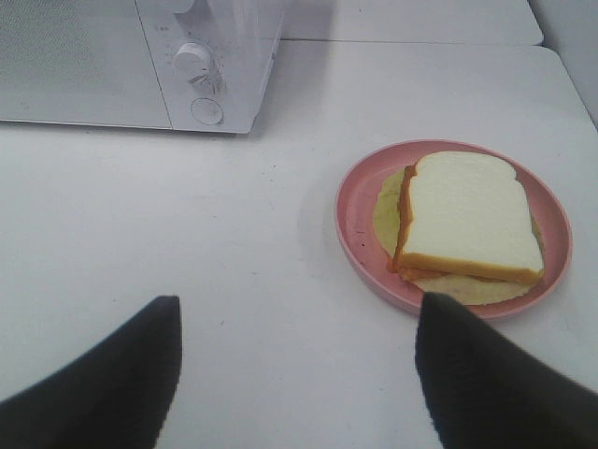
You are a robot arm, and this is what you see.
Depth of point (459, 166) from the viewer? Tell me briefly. The camera is separated from point (459, 166) by 43.7 cm.
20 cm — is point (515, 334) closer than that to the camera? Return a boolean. false
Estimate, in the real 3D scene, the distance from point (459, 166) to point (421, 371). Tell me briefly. The distance from point (459, 166) to point (421, 371) is 35.0 cm.
